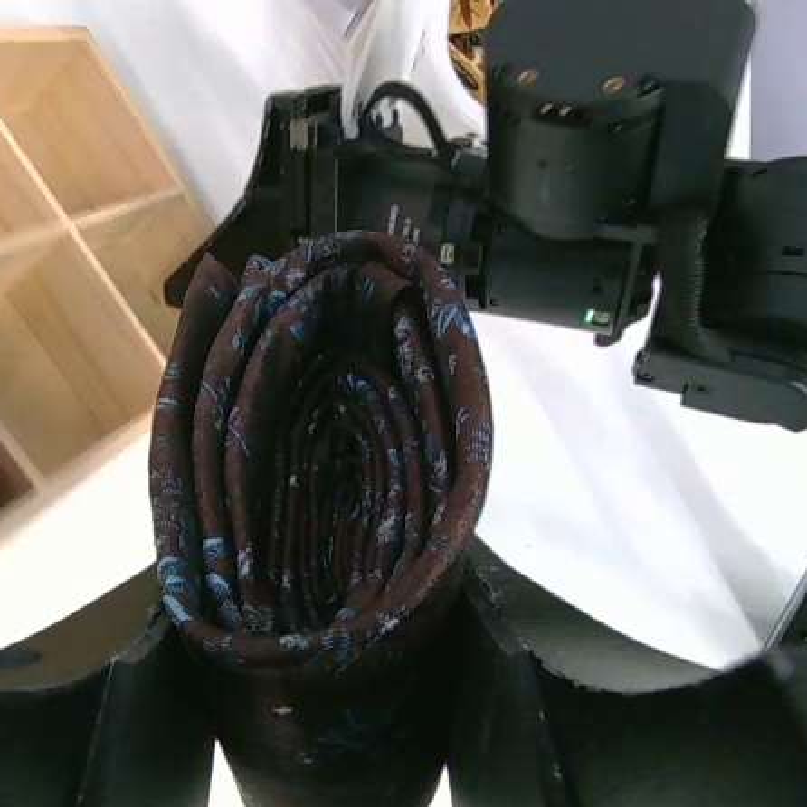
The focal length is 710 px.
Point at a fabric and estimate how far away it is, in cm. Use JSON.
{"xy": [322, 426], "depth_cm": 11.8}
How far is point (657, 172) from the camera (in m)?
0.190
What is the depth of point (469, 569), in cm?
10.7
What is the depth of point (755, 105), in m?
0.649
